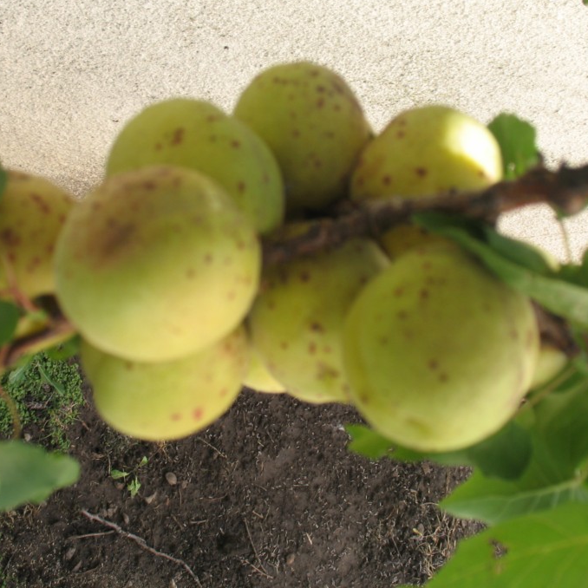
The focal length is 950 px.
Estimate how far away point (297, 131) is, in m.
0.25
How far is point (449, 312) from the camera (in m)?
0.20
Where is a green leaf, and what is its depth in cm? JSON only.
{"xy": [532, 281], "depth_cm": 19.9}
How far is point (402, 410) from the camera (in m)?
0.20
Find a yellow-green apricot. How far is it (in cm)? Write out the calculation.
Position in the image: (438, 350)
Edge pixels: (431, 449), (445, 247)
Span in the image = √((445 − 431)² + (449 − 247)²) = 202 px
True span ≈ 4.4 cm
Depth = focal length × true span / span in the image = 950 × 4.4 / 202 = 20.7 cm
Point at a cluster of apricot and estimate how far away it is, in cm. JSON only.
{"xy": [254, 316], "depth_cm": 23.7}
